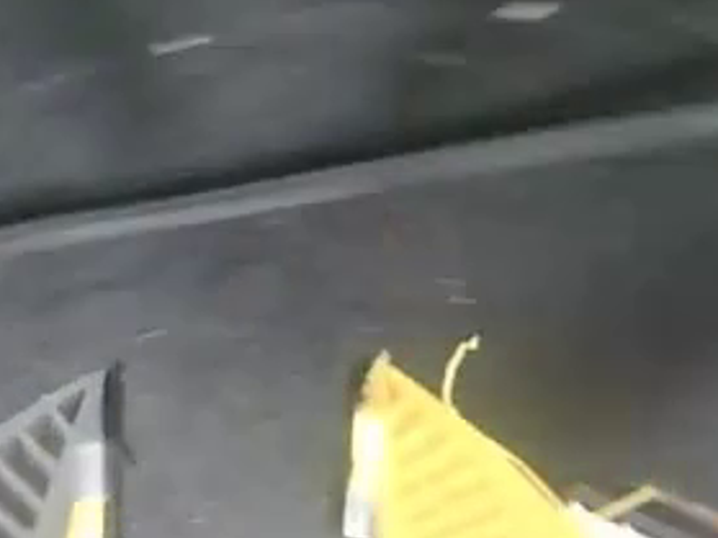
> For this image, determine the depth of the spot at pixel 88,426. [millimetres]
115 millimeters
> Straight-line distance, the spot at pixel 618,498 to the spot at pixel 88,426 (millimetres)?
127 millimeters
> Is the spot at pixel 533,397 at less than 100 millimeters from the camera?
no
> quick q: the spot at pixel 446,312 farther from cam than the spot at pixel 73,227?
yes
> Estimate the camera's range to the spot at pixel 320,29. [millimetres]
132 millimeters
> From the camera, how far is the spot at pixel 142,258 (millimetres)?
148 millimeters
